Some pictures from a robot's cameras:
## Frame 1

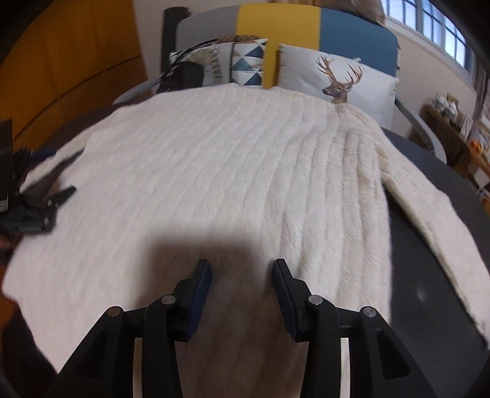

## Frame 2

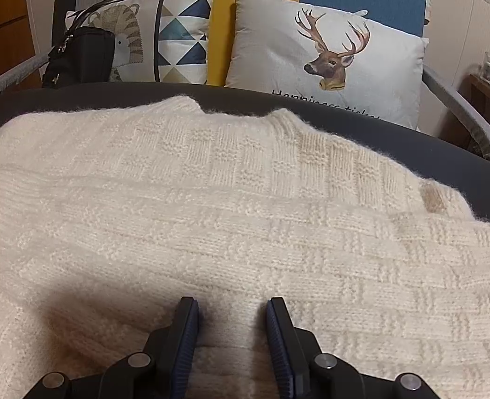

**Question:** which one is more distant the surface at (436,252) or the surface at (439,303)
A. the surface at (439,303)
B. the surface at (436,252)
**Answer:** B

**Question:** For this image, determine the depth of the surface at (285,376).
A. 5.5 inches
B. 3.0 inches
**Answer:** B

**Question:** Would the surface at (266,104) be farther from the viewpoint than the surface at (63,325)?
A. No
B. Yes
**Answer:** B

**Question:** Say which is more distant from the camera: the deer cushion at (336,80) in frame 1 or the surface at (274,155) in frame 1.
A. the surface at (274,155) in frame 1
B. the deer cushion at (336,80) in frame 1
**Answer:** B

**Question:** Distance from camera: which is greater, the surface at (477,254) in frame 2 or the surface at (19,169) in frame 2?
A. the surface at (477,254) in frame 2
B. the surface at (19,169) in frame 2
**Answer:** B

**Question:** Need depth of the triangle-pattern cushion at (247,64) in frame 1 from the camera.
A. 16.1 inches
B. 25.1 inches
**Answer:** B

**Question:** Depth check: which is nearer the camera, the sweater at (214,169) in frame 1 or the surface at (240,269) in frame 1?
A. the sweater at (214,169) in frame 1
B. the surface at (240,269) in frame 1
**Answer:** B

